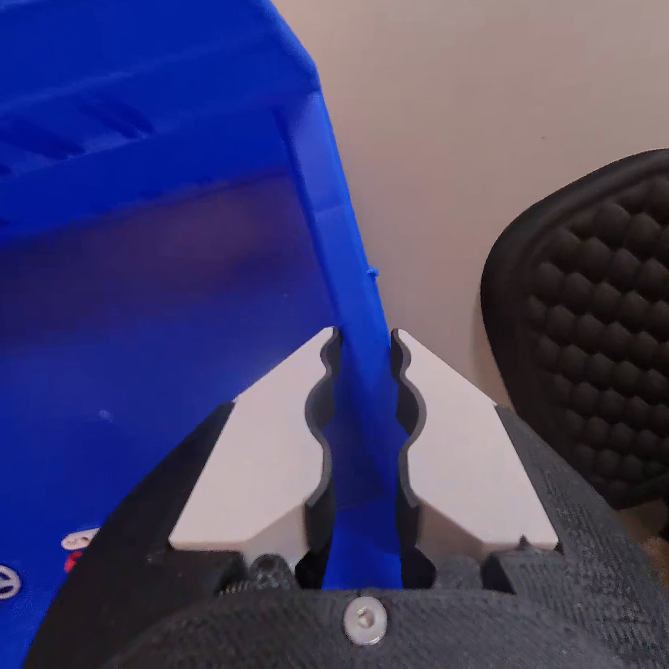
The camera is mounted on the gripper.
camera proximity point column 148, row 16 vs point column 86, row 383: point column 148, row 16
camera proximity point column 509, row 123 vs point column 137, row 153: point column 137, row 153
camera proximity point column 352, row 211 vs point column 480, row 121: point column 352, row 211
point column 275, row 424 distance from lens: 88mm
point column 148, row 16 to point column 275, row 424 straight line: 87mm
Euclidean distance point column 86, row 383 to point column 480, row 121: 226mm
range point column 137, row 153 to point column 509, row 123: 152mm
